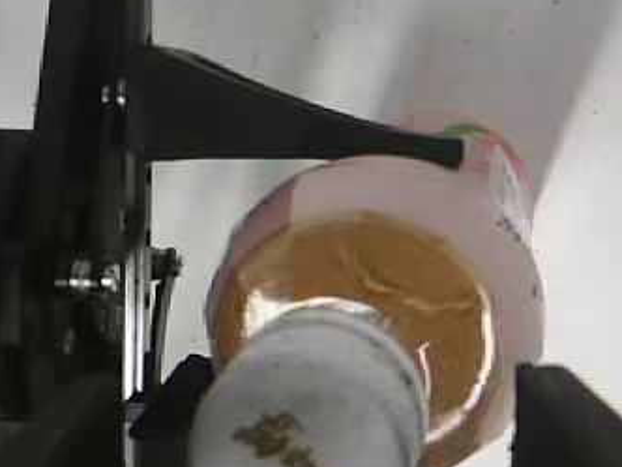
| remaining TCP advance to the bottle at pixel (474, 231) (cm) | 4.3 |
| finger alignment to the bottle at pixel (474, 231) (cm; count right and up as positive) | [+2.7, +1.1] |
